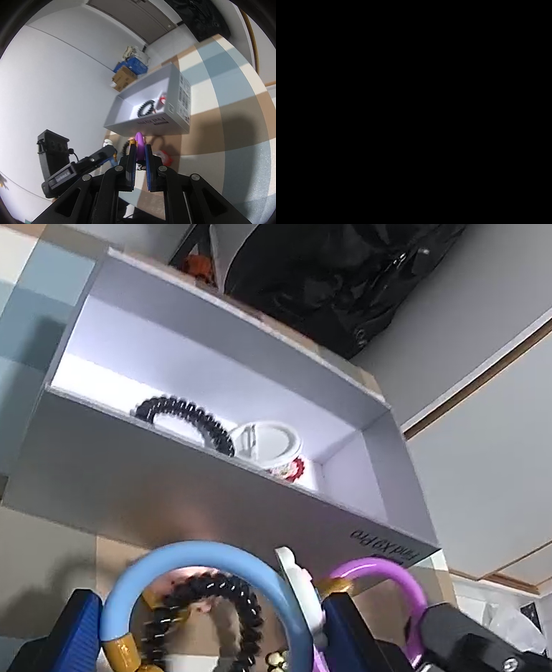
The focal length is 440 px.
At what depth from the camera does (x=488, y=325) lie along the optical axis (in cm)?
48.0

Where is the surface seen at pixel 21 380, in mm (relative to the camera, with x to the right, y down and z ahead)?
(-113, -34, 175)

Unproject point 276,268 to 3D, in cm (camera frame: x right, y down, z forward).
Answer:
(0.7, -24.6, 57.3)

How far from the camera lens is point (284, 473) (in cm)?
24.3

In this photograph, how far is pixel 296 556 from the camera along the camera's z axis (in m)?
0.185

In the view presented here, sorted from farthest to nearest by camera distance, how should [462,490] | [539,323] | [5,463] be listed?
[462,490] > [539,323] > [5,463]

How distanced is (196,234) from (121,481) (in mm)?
1135

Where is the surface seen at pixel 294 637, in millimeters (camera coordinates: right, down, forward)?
(6, 49, 108)

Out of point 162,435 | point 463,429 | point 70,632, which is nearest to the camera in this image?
point 70,632

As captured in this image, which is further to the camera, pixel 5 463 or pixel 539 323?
pixel 539 323

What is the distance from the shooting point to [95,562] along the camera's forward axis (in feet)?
0.492

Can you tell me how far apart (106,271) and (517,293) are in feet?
1.546

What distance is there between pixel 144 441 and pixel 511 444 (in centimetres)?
64.2

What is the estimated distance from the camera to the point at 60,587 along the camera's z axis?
0.135m

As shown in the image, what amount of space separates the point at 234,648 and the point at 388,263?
48.7 centimetres

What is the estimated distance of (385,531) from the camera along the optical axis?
17.7 centimetres

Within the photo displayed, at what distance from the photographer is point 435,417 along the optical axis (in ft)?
1.788

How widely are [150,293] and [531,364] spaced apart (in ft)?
1.584

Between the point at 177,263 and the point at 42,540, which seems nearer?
the point at 42,540

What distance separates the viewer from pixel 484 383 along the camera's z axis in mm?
504

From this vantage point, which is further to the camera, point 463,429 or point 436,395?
point 463,429

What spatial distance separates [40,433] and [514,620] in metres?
1.595

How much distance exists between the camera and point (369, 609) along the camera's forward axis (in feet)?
0.786
